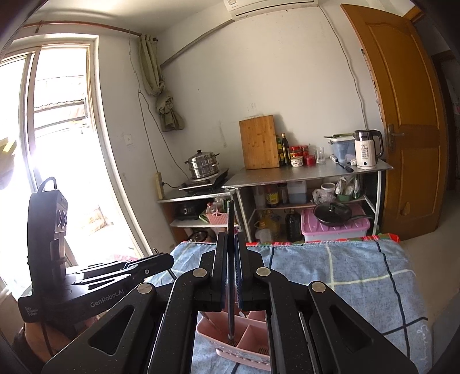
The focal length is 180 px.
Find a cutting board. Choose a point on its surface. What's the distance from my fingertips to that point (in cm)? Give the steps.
Where the fingertips would meet: at (230, 242), depth: about 12.9 cm
Cutting board: at (258, 131), depth: about 142.7 cm
Forward = object depth - fingertip depth = 142.7 - 12.9 = 129.8 cm
Right of the fingertips: about 24.7 cm
Down from the fingertips: about -55.6 cm
Straight-line distance = sqrt(forward^2 + right^2 + down^2) = sqrt(129.8^2 + 24.7^2 + (-55.6)^2) = 143.4 cm
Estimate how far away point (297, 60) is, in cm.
110.0
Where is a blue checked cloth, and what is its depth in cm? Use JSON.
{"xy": [355, 269], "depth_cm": 33.1}
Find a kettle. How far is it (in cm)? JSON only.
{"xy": [364, 144], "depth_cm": 80.9}
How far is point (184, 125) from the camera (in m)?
1.678
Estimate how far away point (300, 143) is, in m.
1.371
